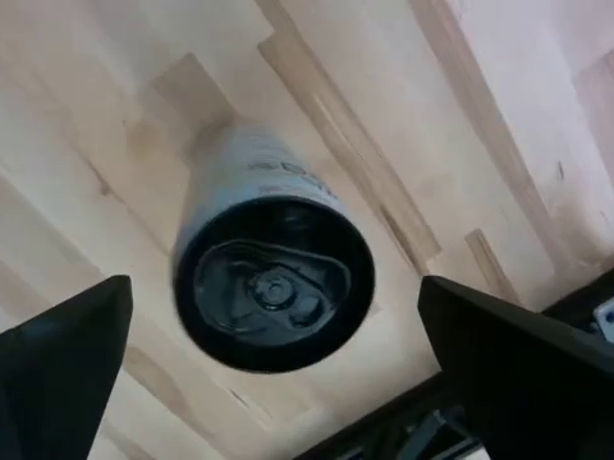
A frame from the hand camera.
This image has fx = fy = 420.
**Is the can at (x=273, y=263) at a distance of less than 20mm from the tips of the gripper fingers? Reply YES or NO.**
YES

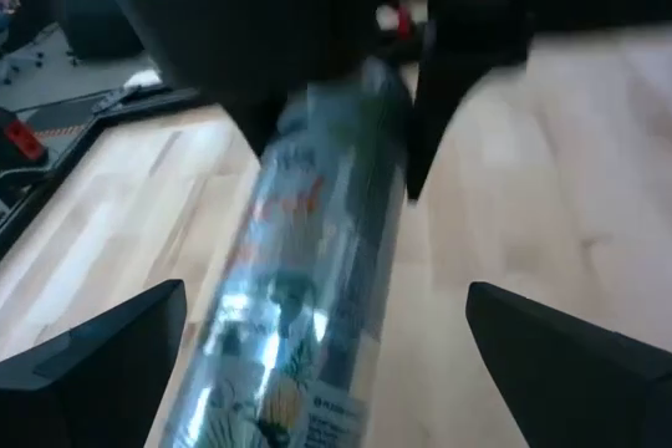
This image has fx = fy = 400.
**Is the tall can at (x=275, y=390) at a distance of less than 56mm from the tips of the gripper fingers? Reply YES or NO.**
YES

